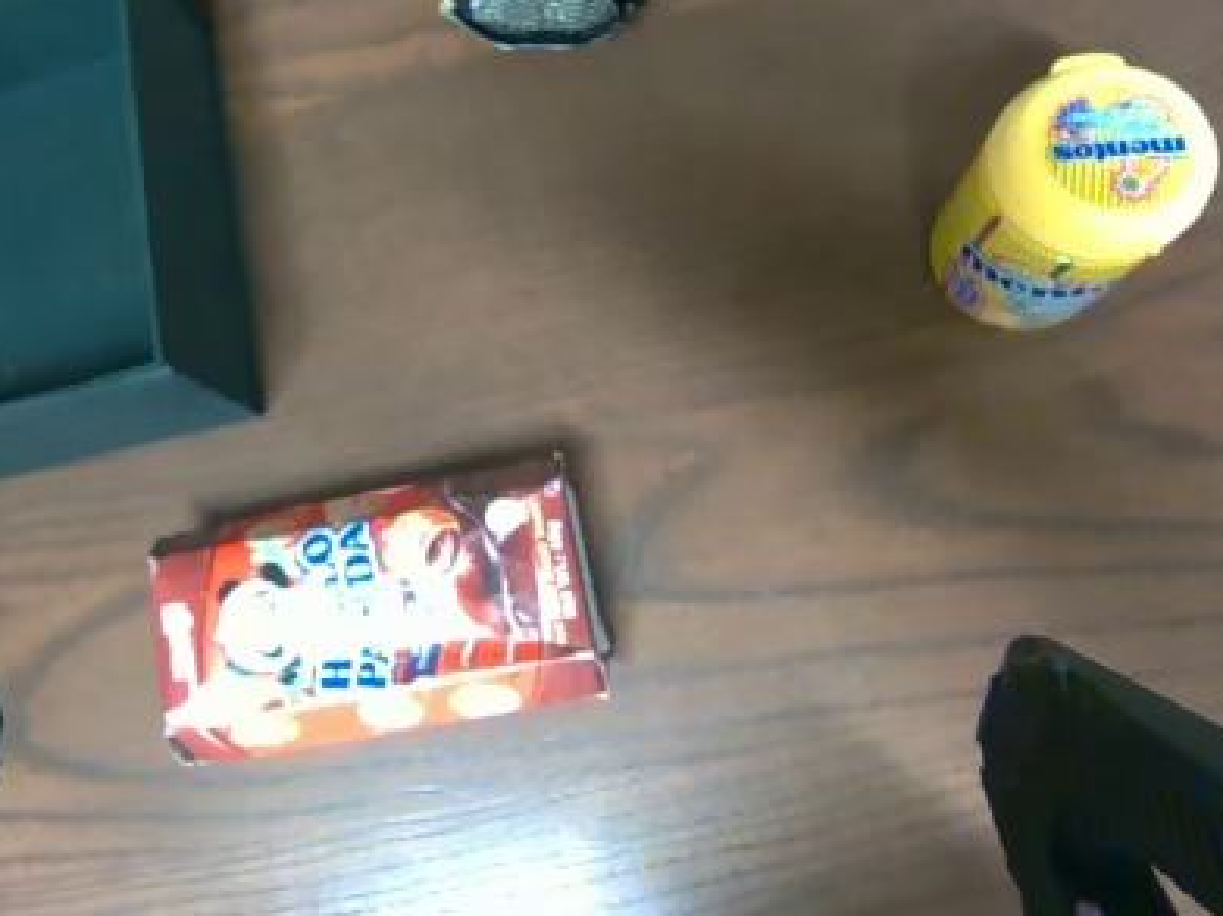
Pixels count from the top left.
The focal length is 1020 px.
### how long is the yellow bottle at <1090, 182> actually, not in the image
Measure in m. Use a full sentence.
From one end to the other, the yellow bottle at <1090, 182> is roughly 0.092 m.

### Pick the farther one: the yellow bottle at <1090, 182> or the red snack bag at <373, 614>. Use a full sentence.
Comparing the red snack bag at <373, 614> and the yellow bottle at <1090, 182>, the more distant object is the red snack bag.

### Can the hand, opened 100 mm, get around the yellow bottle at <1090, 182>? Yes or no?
Yes.

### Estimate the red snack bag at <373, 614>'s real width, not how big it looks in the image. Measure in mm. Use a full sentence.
The width of the red snack bag at <373, 614> is 75 mm.

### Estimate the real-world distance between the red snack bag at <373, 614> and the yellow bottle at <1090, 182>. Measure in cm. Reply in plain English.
Straight-line distance, the red snack bag at <373, 614> to the yellow bottle at <1090, 182>: 24.0 cm.

